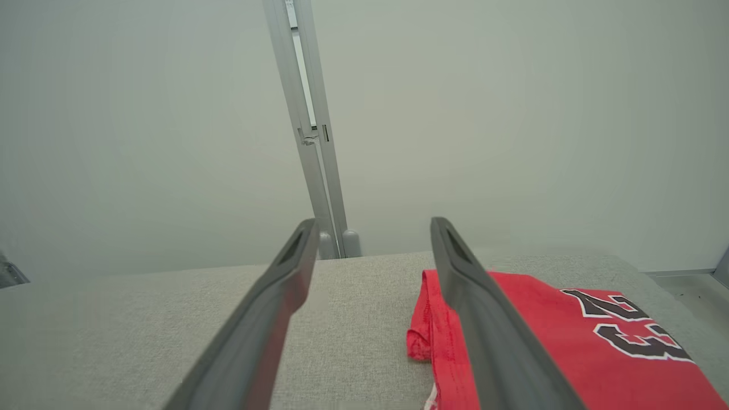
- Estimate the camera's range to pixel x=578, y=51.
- approx. 50.5 centimetres
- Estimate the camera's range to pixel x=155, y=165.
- approx. 62.9 centimetres
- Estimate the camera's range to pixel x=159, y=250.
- approx. 74.4 centimetres
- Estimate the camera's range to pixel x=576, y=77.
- approx. 52.7 centimetres
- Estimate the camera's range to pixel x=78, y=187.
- approx. 65.8 centimetres
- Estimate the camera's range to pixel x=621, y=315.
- approx. 25.3 centimetres
